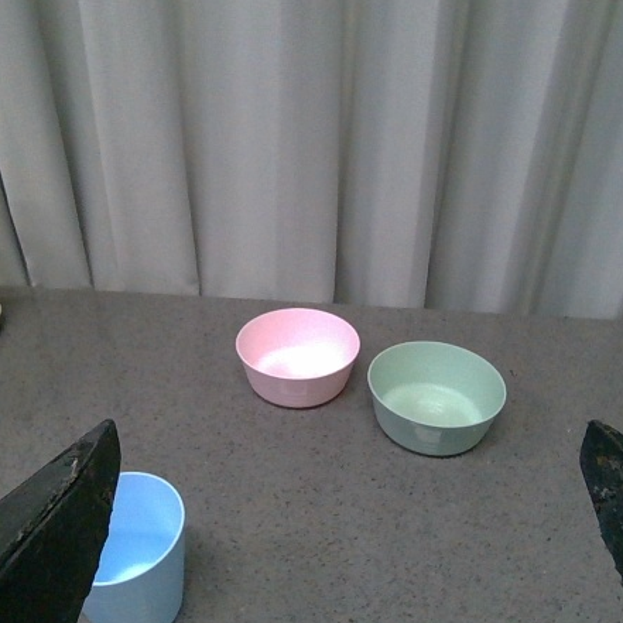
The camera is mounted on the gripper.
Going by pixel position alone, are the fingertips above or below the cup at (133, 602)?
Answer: The fingertips appear above the cup at (133, 602) in the frame.
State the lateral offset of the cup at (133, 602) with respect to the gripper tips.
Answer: Just about 3.8 inches to the left.
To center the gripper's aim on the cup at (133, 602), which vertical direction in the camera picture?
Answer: Looks like down.
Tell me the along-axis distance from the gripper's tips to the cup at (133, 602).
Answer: Looks like 4.2 inches.
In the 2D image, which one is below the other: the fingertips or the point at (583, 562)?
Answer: In the 2D image, the point at (583, 562) is below the fingertips.
